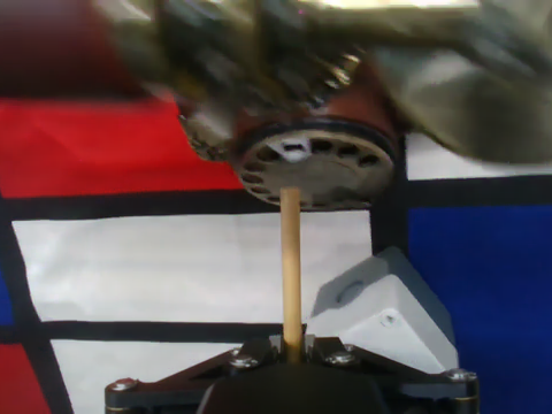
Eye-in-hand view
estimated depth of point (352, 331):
12.2in.
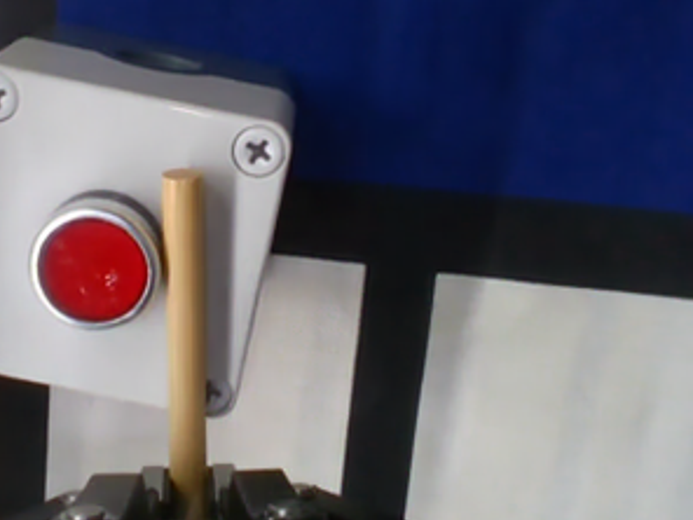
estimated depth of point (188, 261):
8.6in.
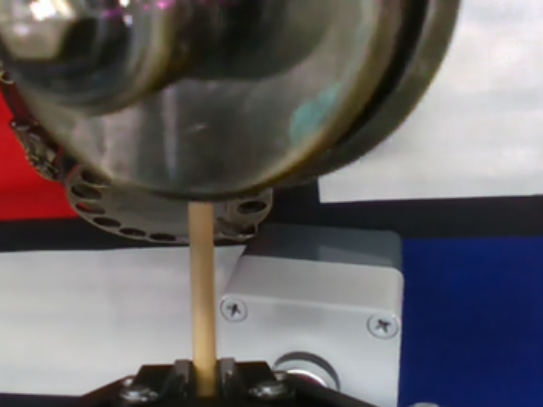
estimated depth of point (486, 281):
13.8in.
